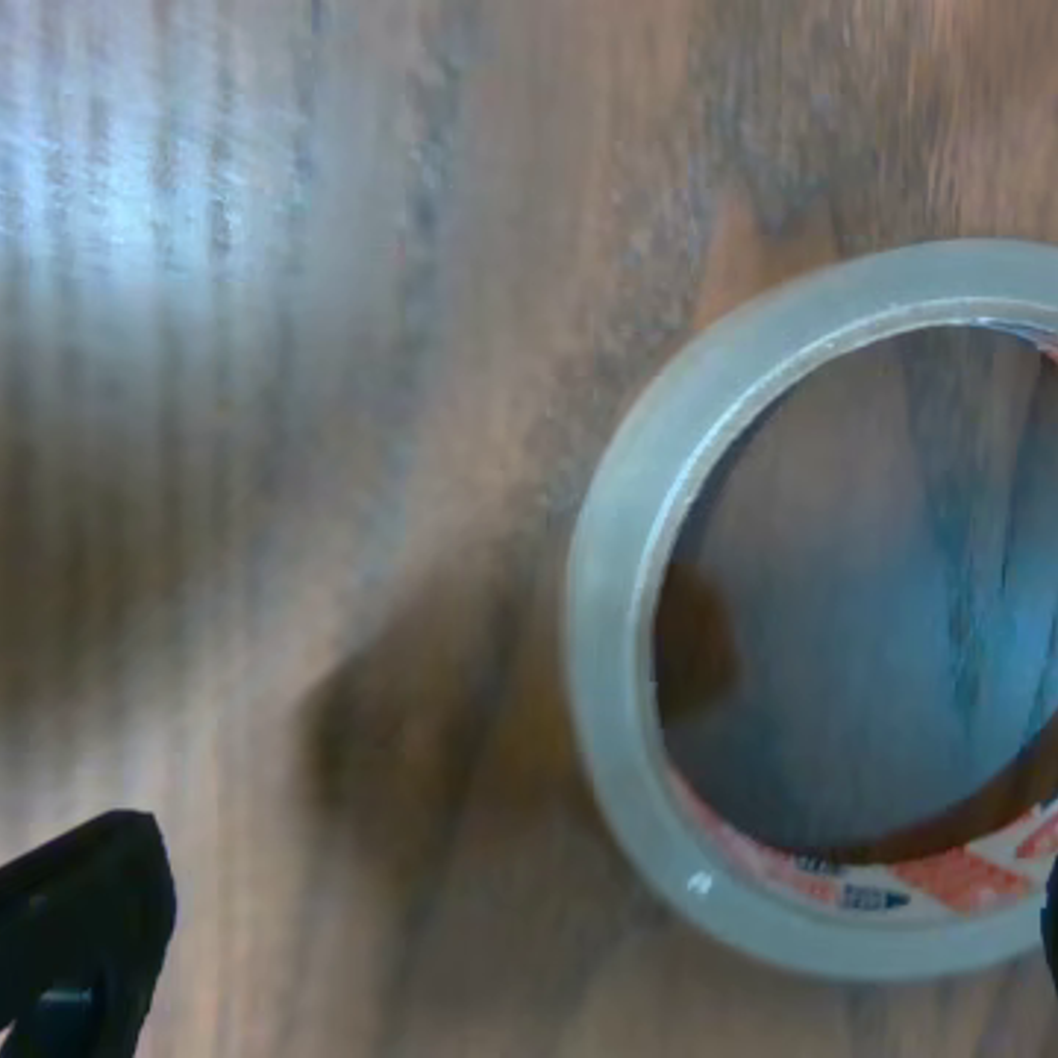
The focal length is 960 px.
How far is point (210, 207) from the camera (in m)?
0.105
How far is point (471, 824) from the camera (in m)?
0.125
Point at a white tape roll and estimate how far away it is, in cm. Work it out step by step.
Position in the image: (930, 915)
Opposite edges: (927, 245), (927, 974)
Size in pixels = 974 - 245 = 729 px
Real size ≈ 9.2 cm
Distance = focal length · real size / size in pixels = 960 · 9.2 / 729 = 12.1 cm
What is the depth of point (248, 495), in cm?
11.2
